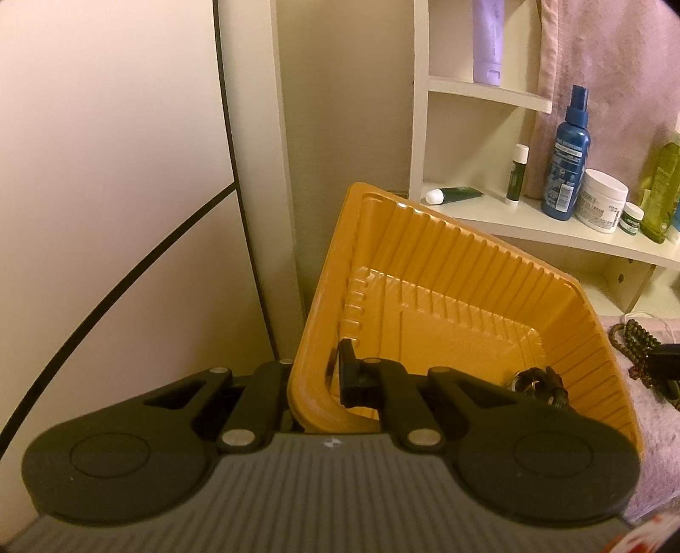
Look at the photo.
Which one is closer up, point column 486, row 21 or the blue spray bottle near column 568, row 170?
A) the blue spray bottle near column 568, row 170
B) point column 486, row 21
B

Give me the depth of the orange ribbed plastic tray near column 446, row 298.
A) 47.8 cm
B) 132.4 cm
C) 28.7 cm
D) 79.6 cm
C

Given the white panel near column 106, row 170 and the small tube near column 453, row 195, return the one farther from the camera.
A) the small tube
B) the white panel
A

the camera and the white shelf near column 553, row 232 more than 17 cm apart?
A) No
B) Yes
B

whats closer to the camera point column 148, row 117 or point column 602, row 240
A) point column 602, row 240
B) point column 148, row 117
B

How far does the lip balm stick near column 517, row 170 lie from the point of view of this shot?
A) 29.4 cm
B) 14.8 cm
A

Camera-to-point column 187, row 36 range?
A) 14.8 cm
B) 22.5 cm
C) 34.2 cm
B

Say the depth of point column 424, row 185.
A) 163.0 cm
B) 60.6 cm
C) 99.4 cm
D) 36.9 cm
D

